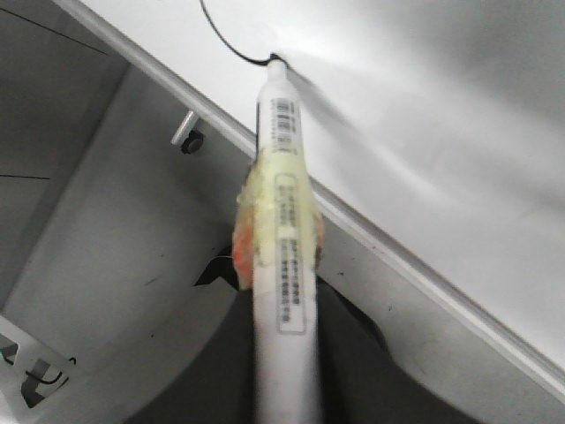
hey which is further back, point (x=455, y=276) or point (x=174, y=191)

Of point (x=455, y=276) and point (x=174, y=191), the one farther from the camera is point (x=174, y=191).

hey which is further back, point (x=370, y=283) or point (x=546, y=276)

Of point (x=370, y=283) and point (x=546, y=276), the one farther from the camera is point (x=370, y=283).

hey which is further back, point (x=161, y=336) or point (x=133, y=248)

Of point (x=161, y=336) and point (x=133, y=248), the one farther from the camera is point (x=133, y=248).

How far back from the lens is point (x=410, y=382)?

The distance from the camera to point (x=410, y=382) is 7 centimetres.

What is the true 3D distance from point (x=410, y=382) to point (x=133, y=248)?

The distance of point (x=410, y=382) from point (x=133, y=248) is about 132 centimetres.

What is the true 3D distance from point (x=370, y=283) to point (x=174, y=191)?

The real-world distance between point (x=370, y=283) and point (x=174, y=191) is approximately 61 centimetres.

